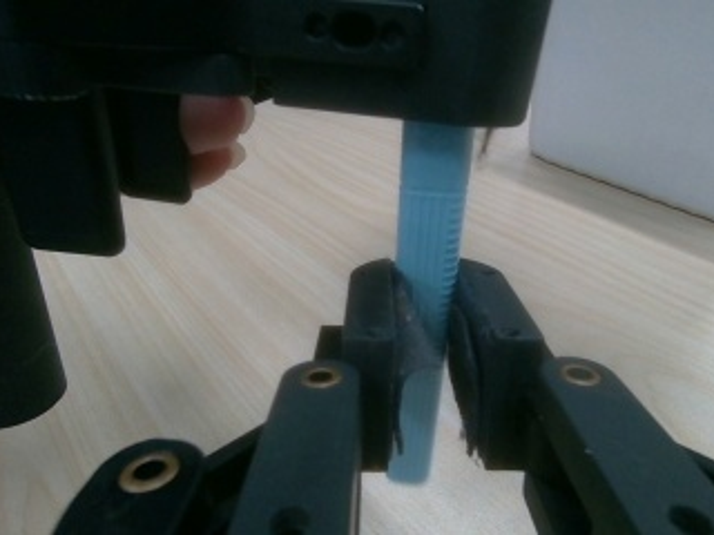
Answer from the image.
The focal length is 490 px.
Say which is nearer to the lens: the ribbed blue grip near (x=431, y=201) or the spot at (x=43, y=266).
the ribbed blue grip near (x=431, y=201)
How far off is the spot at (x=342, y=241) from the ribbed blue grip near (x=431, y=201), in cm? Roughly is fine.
19 centimetres
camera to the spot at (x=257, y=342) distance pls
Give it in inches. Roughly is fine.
8 inches
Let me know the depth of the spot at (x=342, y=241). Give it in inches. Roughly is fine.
10 inches
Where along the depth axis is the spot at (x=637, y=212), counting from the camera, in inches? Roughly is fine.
10 inches
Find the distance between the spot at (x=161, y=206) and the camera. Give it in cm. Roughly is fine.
31 centimetres
